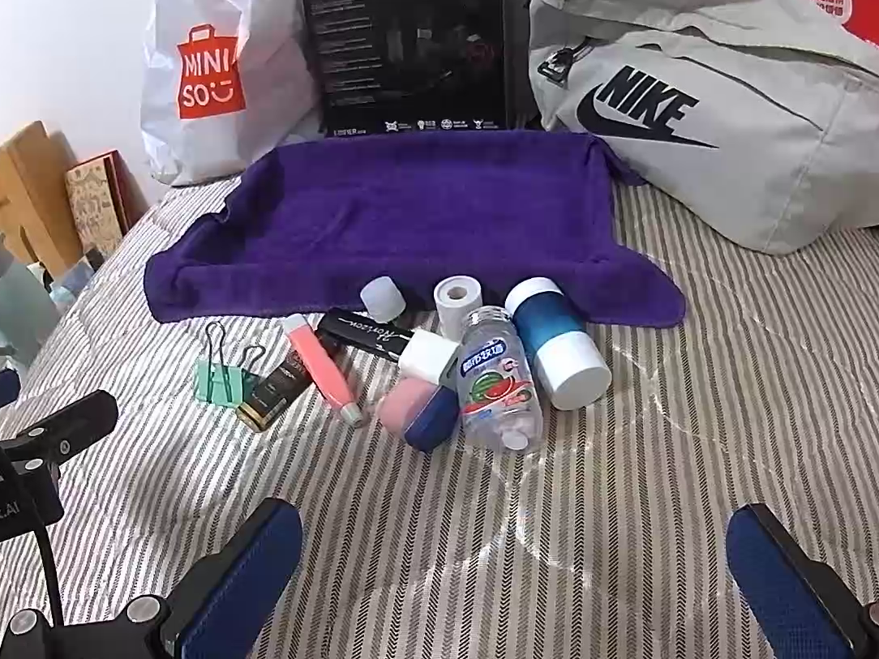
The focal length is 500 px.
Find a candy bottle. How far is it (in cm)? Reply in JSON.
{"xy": [497, 378], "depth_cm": 24.3}
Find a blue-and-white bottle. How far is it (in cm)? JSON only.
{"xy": [553, 340], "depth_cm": 26.5}
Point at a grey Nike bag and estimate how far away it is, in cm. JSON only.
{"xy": [748, 124], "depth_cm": 30.1}
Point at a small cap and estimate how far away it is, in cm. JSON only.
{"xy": [382, 296], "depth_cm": 29.7}
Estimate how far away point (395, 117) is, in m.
0.490
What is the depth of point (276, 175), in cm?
43.5
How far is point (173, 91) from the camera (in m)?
0.391
